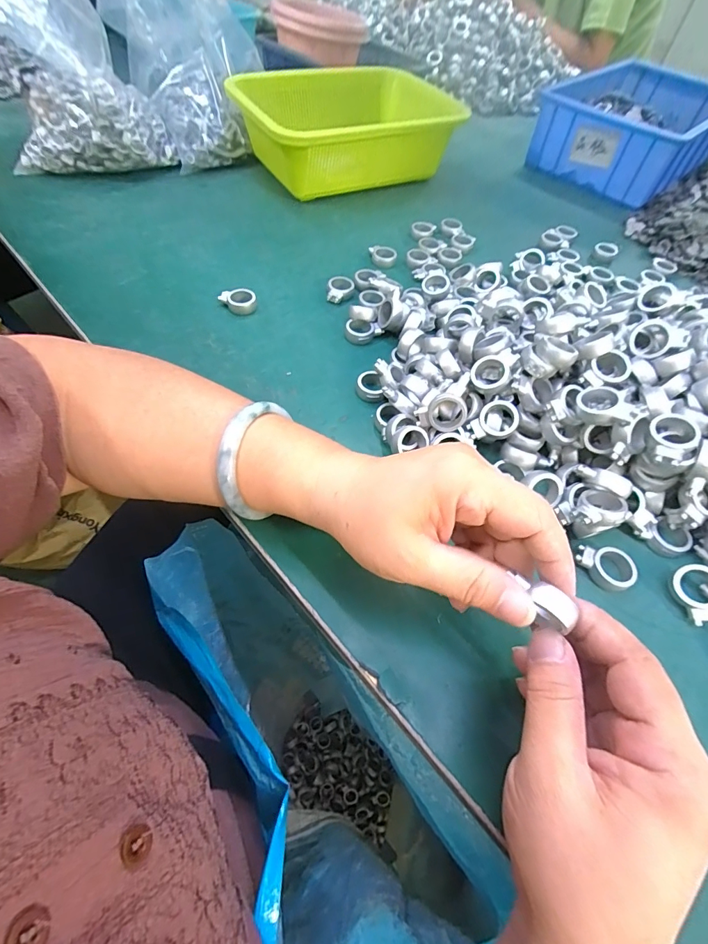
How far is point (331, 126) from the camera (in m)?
0.476
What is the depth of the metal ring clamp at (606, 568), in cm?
24.8
